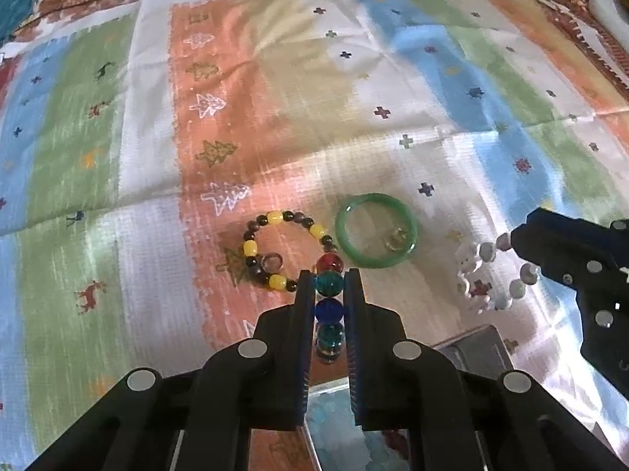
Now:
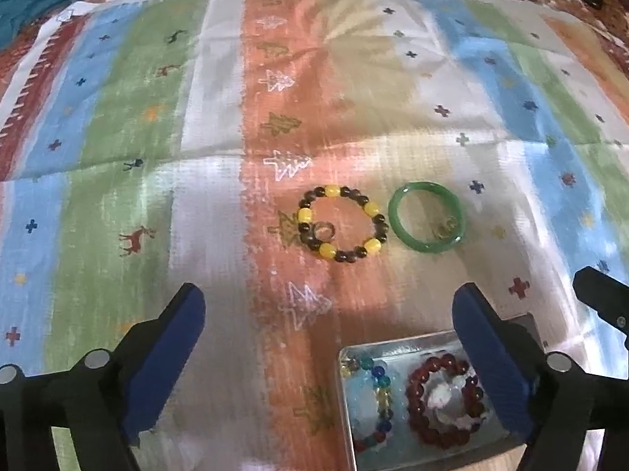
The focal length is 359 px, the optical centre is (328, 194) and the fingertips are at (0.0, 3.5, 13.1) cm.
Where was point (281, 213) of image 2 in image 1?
[227, 249]
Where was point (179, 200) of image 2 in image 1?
[124, 250]
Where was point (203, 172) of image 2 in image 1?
[143, 217]
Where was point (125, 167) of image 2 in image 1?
[67, 223]
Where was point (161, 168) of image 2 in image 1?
[101, 219]
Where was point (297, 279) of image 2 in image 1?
[251, 316]
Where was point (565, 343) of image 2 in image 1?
[535, 339]
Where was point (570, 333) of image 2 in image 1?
[541, 329]
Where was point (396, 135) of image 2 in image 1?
[335, 149]
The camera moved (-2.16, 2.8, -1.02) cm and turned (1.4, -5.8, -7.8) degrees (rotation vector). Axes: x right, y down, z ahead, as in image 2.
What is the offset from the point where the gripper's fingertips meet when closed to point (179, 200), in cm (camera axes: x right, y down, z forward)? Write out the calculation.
Match in image 1: (124, 250)
Lens distortion: too large to triangulate
Depth by eye ≈ 30.2 cm
Right of the camera ≈ -13.4 cm
Down from the camera ≈ 0.5 cm
From the fingertips = (right, down, depth) - fingertips = (-13.4, 0.5, 30.2) - (0.0, 3.5, 13.1) = (-13.4, -3.0, 17.1) cm
If I closed now, would that point be between the fingertips? no
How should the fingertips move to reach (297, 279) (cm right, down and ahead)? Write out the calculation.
Match in image 1: (251, 316)
Lens distortion: too large to triangulate
Depth by eye ≈ 28.1 cm
Right of the camera ≈ -2.5 cm
Down from the camera ≈ 6.8 cm
From the fingertips = (right, down, depth) - fingertips = (-2.5, 6.8, 28.1) - (0.0, 3.5, 13.1) = (-2.5, 3.3, 15.0) cm
If I closed now, would that point be between the fingertips? no
